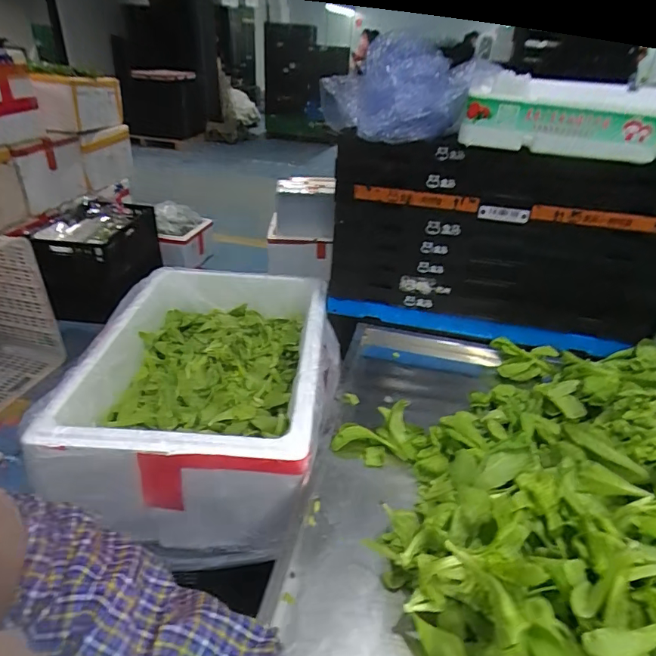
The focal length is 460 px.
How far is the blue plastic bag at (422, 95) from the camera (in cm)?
76.6
